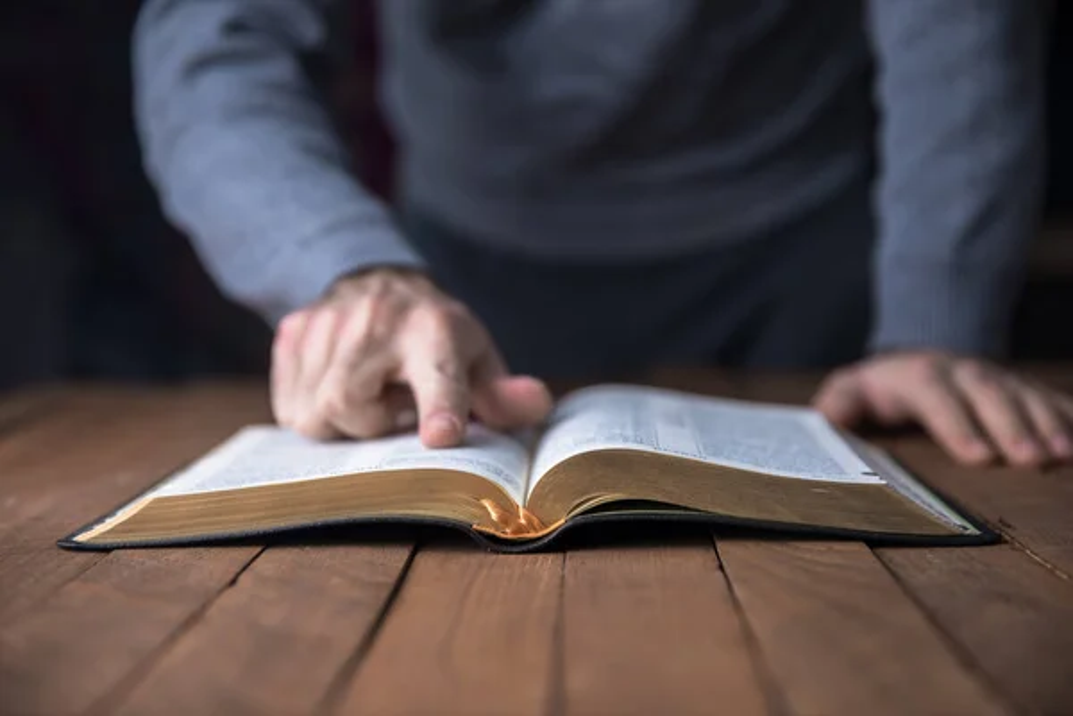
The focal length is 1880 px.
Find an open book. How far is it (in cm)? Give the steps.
Pixel: (548, 478)
Opposite edges: (61, 543), (984, 528)
Apparent span = sqrt((984 - 61)^2 + (543 - 528)^2) = 923 px
True span: about 31.0 cm
Distance = focal length * true span / apparent span = 1880 * 31.0 / 923 = 63.1 cm
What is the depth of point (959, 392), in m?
0.771
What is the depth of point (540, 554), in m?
0.601
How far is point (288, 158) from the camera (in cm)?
80.1
